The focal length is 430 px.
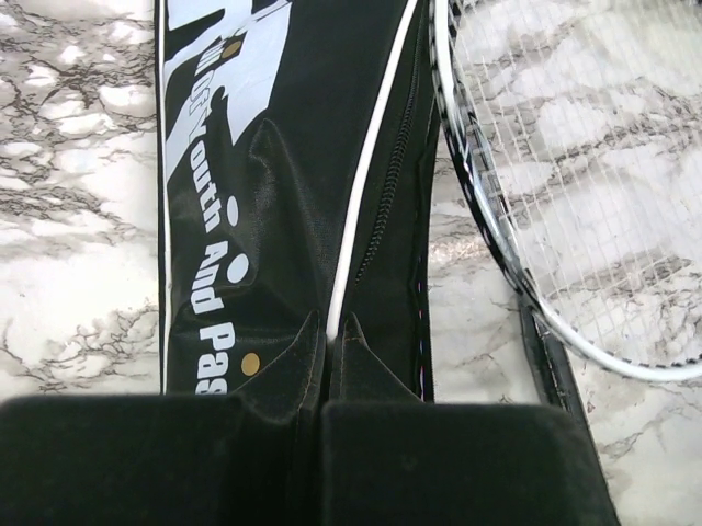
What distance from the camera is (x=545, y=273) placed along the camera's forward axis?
32.9cm

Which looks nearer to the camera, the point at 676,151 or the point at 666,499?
the point at 666,499

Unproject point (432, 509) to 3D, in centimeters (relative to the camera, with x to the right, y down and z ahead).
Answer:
(0.5, 1.6, 2.9)

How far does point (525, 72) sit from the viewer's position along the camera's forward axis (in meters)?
0.347

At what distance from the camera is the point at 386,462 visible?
31mm

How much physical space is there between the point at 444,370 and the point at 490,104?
21.0cm

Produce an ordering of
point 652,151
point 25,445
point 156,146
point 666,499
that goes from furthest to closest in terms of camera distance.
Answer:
1. point 652,151
2. point 666,499
3. point 156,146
4. point 25,445

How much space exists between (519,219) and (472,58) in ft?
0.441

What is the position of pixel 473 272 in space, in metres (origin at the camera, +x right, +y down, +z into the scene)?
(0.089, 0.003, 0.319)

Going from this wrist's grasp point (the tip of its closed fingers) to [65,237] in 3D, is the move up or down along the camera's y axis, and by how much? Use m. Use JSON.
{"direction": "up", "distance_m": 0.039}

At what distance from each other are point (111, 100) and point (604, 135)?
379 mm

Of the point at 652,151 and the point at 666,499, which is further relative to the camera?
the point at 652,151

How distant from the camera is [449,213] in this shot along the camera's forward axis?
1.054ft

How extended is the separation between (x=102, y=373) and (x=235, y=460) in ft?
0.904

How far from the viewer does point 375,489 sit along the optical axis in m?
0.030

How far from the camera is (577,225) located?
0.339 m

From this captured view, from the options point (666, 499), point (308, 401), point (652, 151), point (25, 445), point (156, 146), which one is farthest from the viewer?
point (652, 151)

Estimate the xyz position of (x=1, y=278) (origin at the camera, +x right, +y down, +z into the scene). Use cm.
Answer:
(-21.9, 0.7, 26.4)

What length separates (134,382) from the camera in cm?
27.1

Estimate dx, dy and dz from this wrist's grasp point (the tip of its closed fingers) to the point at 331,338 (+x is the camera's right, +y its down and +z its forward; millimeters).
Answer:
(0, 1, -30)

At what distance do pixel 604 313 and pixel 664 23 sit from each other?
26.9 centimetres

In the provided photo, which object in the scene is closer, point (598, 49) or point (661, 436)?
point (661, 436)

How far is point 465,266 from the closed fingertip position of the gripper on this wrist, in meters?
0.193

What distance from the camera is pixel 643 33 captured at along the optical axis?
373 millimetres

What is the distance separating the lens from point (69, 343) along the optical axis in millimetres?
267

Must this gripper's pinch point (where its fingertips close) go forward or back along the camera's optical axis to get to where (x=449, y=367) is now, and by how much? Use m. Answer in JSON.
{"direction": "forward", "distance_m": 0.159}

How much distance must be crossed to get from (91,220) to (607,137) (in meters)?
0.397
